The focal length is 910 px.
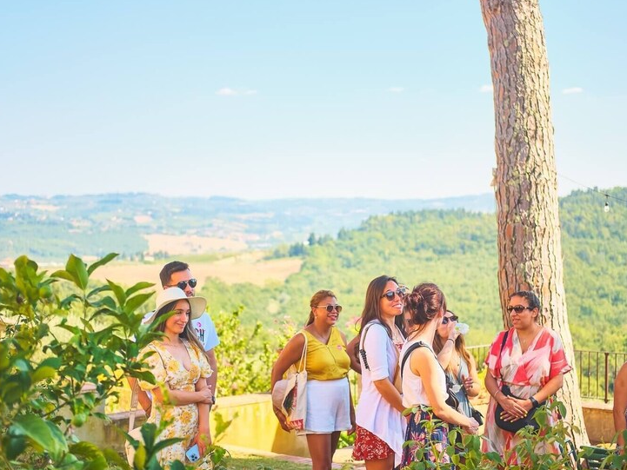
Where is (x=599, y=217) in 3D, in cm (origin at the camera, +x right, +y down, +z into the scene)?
(770, -47, 2452)

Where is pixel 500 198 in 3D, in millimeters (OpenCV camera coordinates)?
(1503, -293, 7324)

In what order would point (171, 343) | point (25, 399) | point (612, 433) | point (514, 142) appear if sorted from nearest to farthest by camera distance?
point (25, 399)
point (171, 343)
point (514, 142)
point (612, 433)

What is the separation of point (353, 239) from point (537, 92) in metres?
35.5

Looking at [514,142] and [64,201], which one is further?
[64,201]

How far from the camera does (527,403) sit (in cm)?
523

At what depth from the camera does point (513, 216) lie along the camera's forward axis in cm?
717

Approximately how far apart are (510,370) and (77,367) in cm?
397

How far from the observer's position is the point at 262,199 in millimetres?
77842

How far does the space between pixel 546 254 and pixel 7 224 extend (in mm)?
35131

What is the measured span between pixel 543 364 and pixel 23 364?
13.9 feet

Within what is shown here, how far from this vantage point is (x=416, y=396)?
4492 millimetres

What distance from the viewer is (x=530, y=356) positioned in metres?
5.36

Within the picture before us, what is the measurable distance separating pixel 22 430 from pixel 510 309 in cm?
423

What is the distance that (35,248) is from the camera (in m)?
40.9

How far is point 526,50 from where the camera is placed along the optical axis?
7.23 metres

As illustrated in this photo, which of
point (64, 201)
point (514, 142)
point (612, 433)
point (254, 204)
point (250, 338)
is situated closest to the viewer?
point (514, 142)

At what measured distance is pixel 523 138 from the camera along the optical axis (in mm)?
7187

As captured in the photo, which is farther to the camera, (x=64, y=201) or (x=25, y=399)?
(x=64, y=201)

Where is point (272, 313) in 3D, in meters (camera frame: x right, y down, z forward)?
(-1.43, 2.73, 31.85)

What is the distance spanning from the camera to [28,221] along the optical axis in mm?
46021

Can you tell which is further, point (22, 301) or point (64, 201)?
point (64, 201)

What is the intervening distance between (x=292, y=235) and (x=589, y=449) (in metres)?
62.4
